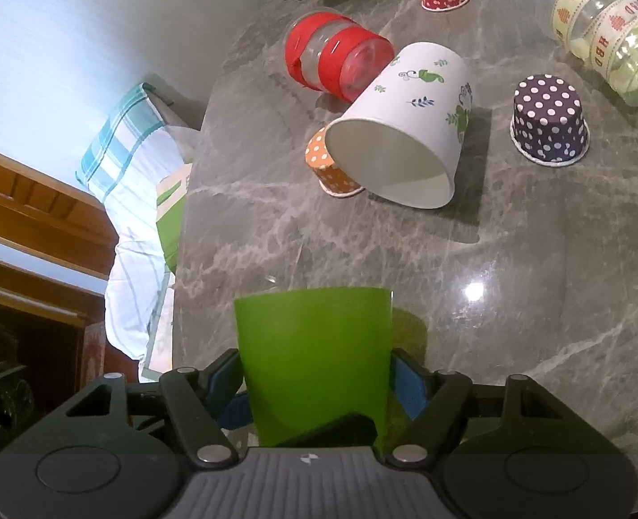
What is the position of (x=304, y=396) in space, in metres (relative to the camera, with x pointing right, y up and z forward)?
(-0.005, -0.046, 0.105)

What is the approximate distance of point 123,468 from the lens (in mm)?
43

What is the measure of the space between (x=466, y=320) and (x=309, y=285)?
0.100 metres

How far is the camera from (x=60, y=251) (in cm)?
149.6

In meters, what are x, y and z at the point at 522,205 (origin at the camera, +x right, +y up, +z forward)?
(0.105, 0.029, 0.148)

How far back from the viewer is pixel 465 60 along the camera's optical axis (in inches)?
7.70

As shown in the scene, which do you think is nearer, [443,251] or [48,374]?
[443,251]

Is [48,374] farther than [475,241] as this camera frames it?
Yes

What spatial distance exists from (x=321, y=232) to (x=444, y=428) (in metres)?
0.169

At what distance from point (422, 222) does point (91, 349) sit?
3.025 metres

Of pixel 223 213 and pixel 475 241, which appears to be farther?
pixel 223 213

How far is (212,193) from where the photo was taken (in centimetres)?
32.4

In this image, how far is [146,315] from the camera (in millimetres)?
965

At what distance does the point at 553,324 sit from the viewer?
4.83 inches

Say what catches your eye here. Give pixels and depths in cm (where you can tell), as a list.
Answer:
- red-banded clear cup (336, 58)
- white paper cup (401, 143): 13.7 cm

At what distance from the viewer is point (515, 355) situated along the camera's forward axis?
129 mm

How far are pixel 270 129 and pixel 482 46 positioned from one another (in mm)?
203

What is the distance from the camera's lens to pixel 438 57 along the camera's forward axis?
14.5 cm
